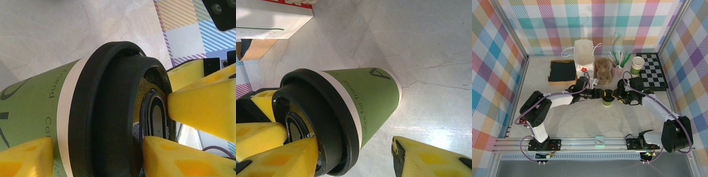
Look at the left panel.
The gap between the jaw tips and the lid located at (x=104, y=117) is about 1.7 cm.
